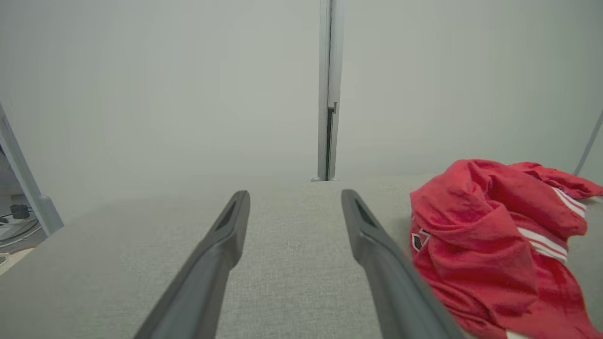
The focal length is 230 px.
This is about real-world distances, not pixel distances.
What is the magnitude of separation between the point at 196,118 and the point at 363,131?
1.808 ft

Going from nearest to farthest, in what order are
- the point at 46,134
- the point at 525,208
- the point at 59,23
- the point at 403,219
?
the point at 525,208 → the point at 403,219 → the point at 59,23 → the point at 46,134

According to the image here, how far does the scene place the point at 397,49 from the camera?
691 mm

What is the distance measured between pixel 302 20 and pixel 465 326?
0.76 metres

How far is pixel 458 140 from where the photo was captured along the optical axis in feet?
2.70

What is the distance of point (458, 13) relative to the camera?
0.66 meters

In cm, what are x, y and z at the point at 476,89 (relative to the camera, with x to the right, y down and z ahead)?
(58.9, -30.4, 75.3)

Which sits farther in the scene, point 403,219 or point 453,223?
point 403,219

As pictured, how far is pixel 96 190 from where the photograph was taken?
77.7 cm

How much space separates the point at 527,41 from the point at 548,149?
438 millimetres

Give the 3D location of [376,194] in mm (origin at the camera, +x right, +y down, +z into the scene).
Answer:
(142, 28, 440)

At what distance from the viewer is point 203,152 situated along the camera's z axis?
76.8 cm

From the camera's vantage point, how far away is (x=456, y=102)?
768 millimetres

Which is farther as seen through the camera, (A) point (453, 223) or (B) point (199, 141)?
(B) point (199, 141)

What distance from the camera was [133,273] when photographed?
0.887ft

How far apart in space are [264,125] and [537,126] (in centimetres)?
100.7

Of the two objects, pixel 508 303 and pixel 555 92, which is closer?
pixel 508 303

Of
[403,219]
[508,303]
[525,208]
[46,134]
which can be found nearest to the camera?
[508,303]

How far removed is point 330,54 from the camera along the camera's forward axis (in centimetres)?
69.4

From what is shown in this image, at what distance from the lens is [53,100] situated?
2.111 ft

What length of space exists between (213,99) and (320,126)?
0.35m

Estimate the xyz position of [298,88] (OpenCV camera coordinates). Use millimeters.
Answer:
(-10, -287, 722)

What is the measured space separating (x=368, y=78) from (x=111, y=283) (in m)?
0.77
